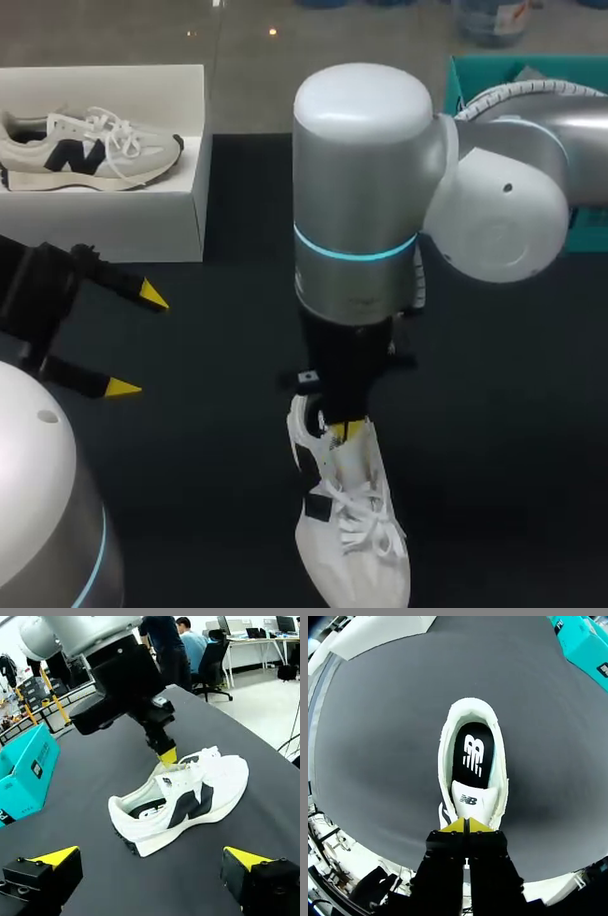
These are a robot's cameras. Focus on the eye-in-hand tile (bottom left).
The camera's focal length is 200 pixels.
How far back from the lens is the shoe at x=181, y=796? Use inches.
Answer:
12.5 in
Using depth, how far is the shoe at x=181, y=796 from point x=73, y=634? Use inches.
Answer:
10.8 in
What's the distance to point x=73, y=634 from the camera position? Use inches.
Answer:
5.9 in
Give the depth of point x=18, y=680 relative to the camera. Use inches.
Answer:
91.0 in
